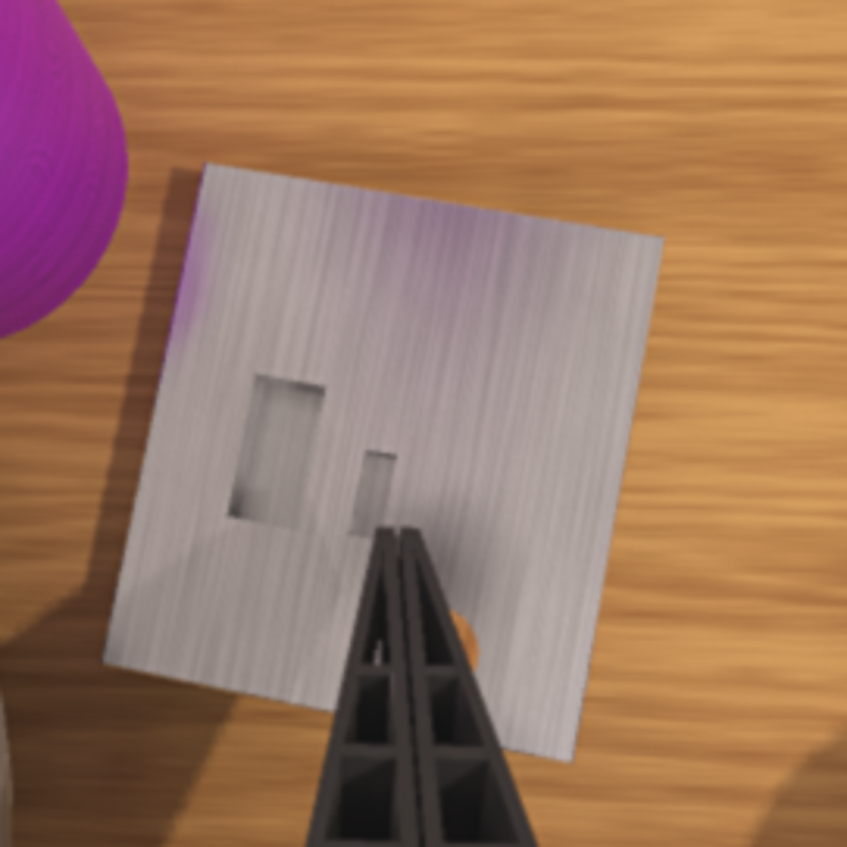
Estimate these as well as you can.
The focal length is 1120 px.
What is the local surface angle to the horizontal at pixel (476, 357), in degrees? Roughly 0°
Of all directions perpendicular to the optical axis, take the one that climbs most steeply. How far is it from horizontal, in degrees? Roughly 7°
